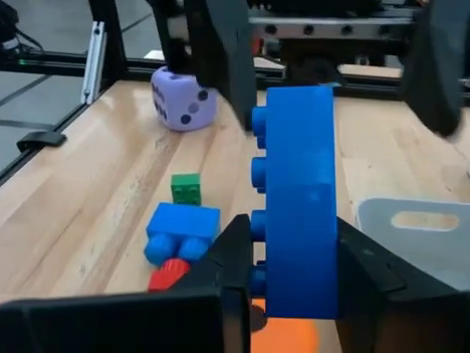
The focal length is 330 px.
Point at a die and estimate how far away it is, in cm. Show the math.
Location: (186, 102)
Edges: (152, 92), (215, 114)
Size in pixels = √((215 − 152)² + (114 − 92)²) = 67 px
Physical size ≈ 9.6 cm
Distance = focal length × physical size / size in pixels = 330 × 9.6 / 67 = 47.3 cm
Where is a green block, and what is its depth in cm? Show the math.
Location: (186, 182)
Edges: (172, 190), (199, 188)
Size in pixels = √((199 − 172)² + (190 − 188)²) = 27 px
Physical size ≈ 2.9 cm
Distance = focal length × physical size / size in pixels = 330 × 2.9 / 27 = 35.4 cm
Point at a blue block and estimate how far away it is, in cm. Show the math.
Location: (292, 121)
Edges: (292, 88), (296, 317)
Size in pixels = √((296 − 292)² + (317 − 88)²) = 229 px
Physical size ≈ 6.1 cm
Distance = focal length × physical size / size in pixels = 330 × 6.1 / 229 = 8.8 cm
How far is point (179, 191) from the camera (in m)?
0.350
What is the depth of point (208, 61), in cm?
16.3
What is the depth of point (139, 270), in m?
0.299
